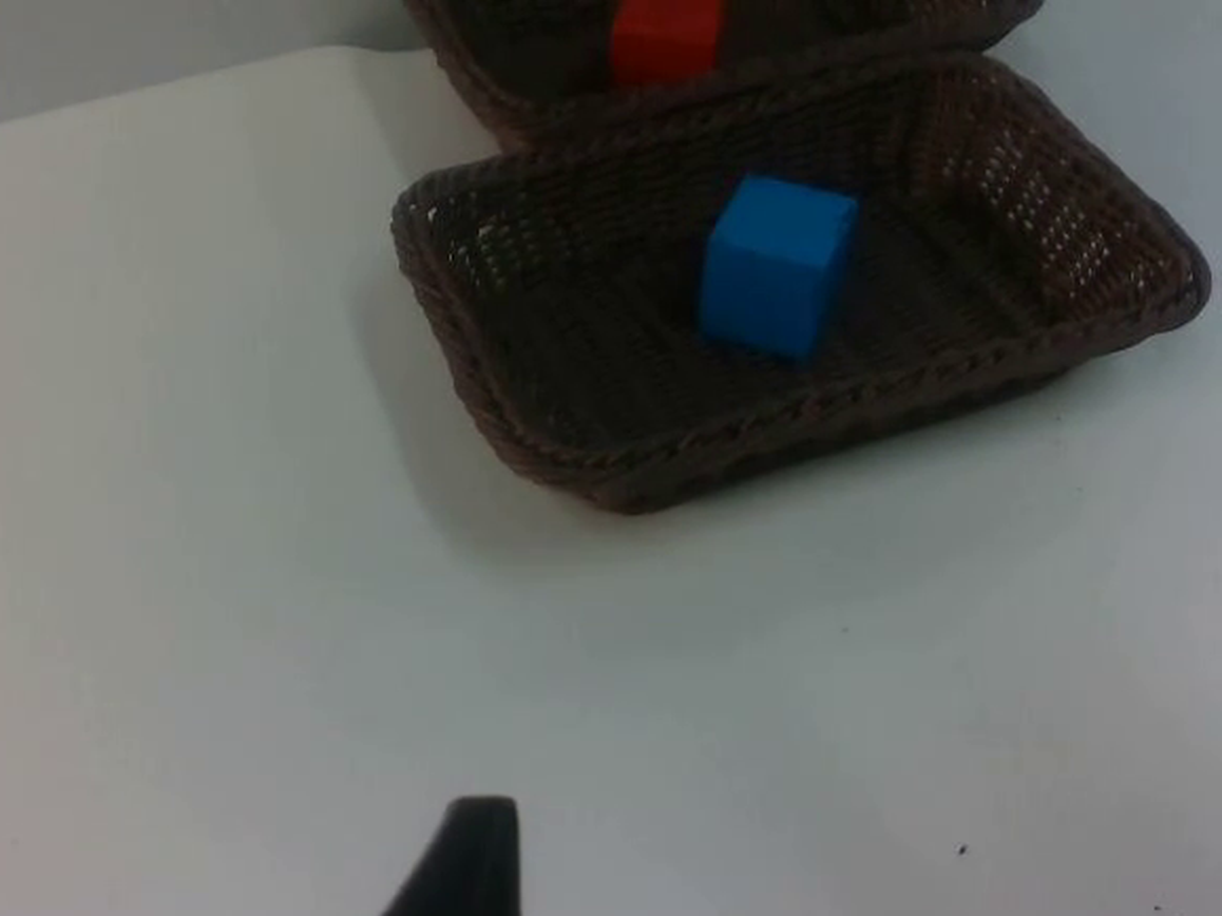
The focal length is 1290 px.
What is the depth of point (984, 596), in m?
0.485
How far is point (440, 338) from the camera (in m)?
0.493
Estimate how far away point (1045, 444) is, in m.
0.532
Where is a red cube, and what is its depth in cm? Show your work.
Position in the image: (665, 39)
Endpoints: (613, 42), (718, 42)
Size in pixels = 718 - 613 = 105 px
Actual size: about 5.0 cm
Depth = focal length * actual size / size in pixels = 1290 * 5.0 / 105 = 61.4 cm
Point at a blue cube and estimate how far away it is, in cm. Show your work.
Position in the image: (779, 245)
Endpoints: (753, 347), (794, 184)
Size in pixels = sqrt((794 - 753)^2 + (347 - 184)^2) = 168 px
Actual size: about 6.8 cm
Depth = focal length * actual size / size in pixels = 1290 * 6.8 / 168 = 52.2 cm
